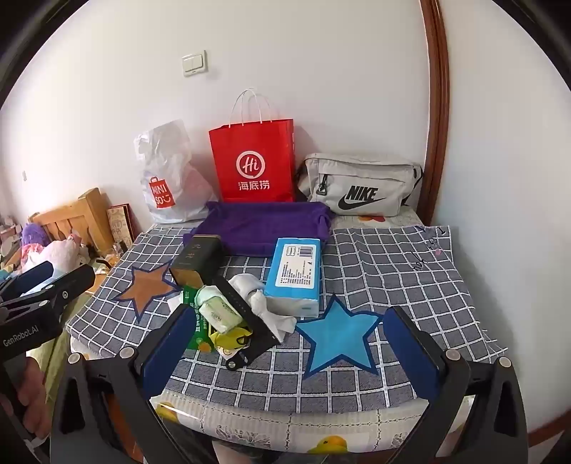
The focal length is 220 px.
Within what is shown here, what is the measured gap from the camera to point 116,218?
0.823 meters

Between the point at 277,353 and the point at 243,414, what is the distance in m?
0.116

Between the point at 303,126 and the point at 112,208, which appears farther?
the point at 112,208

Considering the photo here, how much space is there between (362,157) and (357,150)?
3.50 inches

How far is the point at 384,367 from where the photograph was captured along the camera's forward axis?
0.902ft

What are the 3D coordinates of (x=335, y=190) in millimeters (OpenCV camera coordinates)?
(130, -150, 607)

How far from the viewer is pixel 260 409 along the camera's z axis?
0.237 metres

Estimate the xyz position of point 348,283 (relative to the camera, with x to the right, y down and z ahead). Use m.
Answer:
(0.118, 0.080, 0.425)

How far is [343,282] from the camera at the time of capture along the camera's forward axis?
0.429 metres

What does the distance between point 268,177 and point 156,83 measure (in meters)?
0.581

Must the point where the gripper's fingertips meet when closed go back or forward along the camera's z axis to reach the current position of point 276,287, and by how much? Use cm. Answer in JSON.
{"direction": "forward", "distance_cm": 22.8}

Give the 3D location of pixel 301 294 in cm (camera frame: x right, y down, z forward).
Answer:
(1.9, 8.3, 34.4)

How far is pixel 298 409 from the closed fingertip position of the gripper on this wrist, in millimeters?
217

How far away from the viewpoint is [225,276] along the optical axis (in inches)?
18.29

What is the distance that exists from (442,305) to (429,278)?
0.075 meters

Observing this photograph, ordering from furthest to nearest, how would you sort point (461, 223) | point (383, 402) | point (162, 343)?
point (461, 223) > point (383, 402) > point (162, 343)

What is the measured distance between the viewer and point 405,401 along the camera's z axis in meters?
0.225

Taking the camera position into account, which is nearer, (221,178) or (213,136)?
(213,136)

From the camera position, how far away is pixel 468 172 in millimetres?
462

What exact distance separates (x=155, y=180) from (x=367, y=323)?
651mm

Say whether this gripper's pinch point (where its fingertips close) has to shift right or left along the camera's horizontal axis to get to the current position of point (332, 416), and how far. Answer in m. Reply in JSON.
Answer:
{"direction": "right", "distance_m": 0.056}

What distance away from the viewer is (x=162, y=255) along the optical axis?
53.4 cm

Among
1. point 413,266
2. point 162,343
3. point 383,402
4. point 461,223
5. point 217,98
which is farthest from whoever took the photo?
point 217,98

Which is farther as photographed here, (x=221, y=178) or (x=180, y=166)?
(x=221, y=178)

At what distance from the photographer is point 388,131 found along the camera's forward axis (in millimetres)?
617

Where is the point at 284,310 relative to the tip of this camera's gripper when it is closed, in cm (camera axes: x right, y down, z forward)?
(-1.0, 7.9, 23.6)

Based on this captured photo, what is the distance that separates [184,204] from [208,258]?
0.899 ft
